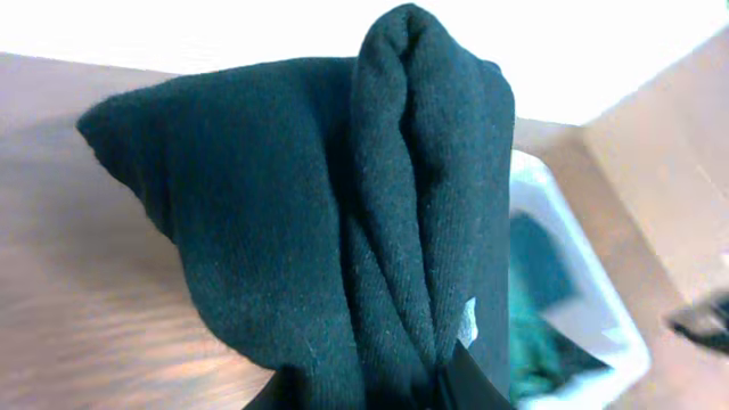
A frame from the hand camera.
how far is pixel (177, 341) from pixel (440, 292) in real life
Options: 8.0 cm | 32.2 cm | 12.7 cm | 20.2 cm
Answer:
32.2 cm
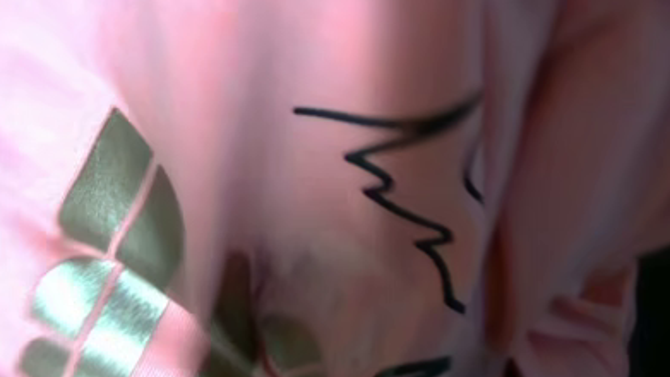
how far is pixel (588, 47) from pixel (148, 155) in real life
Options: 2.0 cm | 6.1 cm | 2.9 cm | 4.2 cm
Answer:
6.1 cm
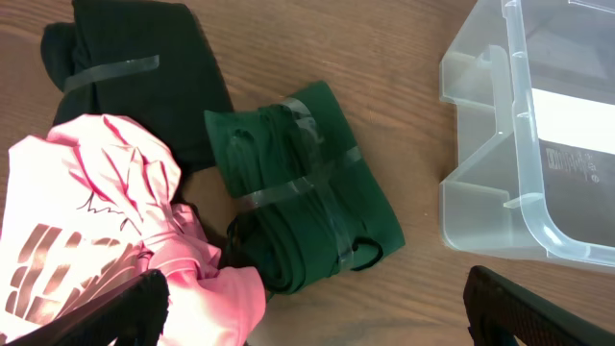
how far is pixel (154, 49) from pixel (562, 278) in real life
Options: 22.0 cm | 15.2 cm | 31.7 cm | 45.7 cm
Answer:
45.7 cm
